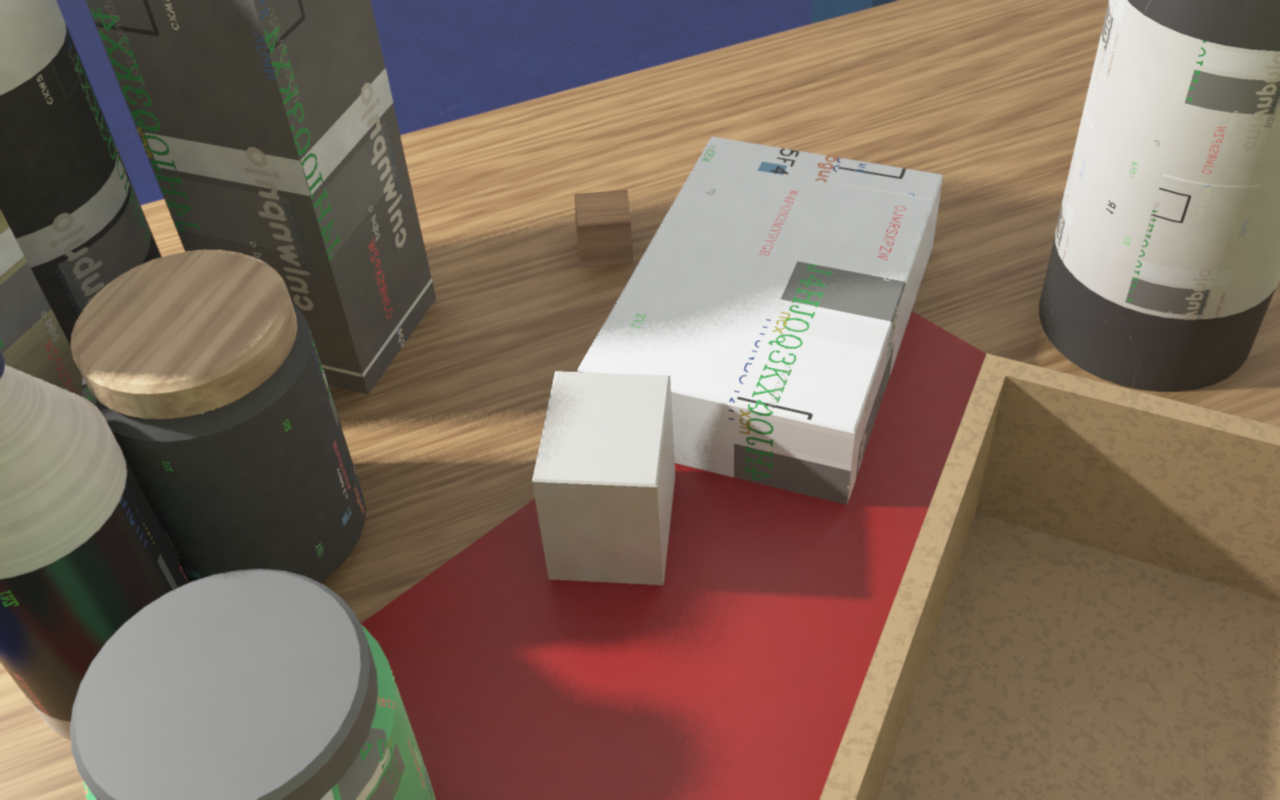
- How far are the box near (776, 310) and the cube near (603, 228) from each other?
- 11.2 centimeters.
- Depth estimate for the box near (776, 310), please.
- 49.6 centimeters.
- Does the cube near (603, 228) sit beyond the 20 centimeters mark from the camera?
- Yes.
